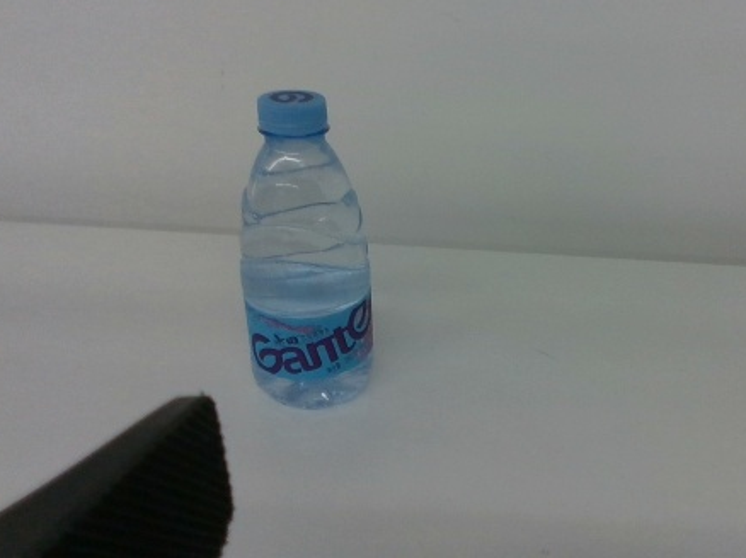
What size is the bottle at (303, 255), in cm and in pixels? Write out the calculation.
Physical size ≈ 17.1 cm
Edge pixels: (288, 90), (317, 407)
Size in pixels = √((317 − 288)² + (407 − 90)²) = 318 px
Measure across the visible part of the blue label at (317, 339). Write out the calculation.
Physical size ≈ 6.5 cm
Edge pixels: (251, 344), (372, 336)
Size in pixels = √((372 − 251)² + (344 − 336)²) = 121 px
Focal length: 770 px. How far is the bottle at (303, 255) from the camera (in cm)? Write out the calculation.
Depth = focal length × physical size ÷ size in pixels = 770 × 17.1 ÷ 318 = 41.4 cm
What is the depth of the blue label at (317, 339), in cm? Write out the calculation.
Depth = focal length × physical size ÷ size in pixels = 770 × 6.5 ÷ 121 = 41.4 cm
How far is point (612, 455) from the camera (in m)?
0.409
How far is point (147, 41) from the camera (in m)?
0.596
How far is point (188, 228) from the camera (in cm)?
66.5
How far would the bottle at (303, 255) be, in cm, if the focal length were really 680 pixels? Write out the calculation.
Depth = focal length × physical size ÷ size in pixels = 680 × 17.1 ÷ 318 = 36.6 cm
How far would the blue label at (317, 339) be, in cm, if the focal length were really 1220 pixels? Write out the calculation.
Depth = focal length × physical size ÷ size in pixels = 1220 × 6.5 ÷ 121 = 65.5 cm
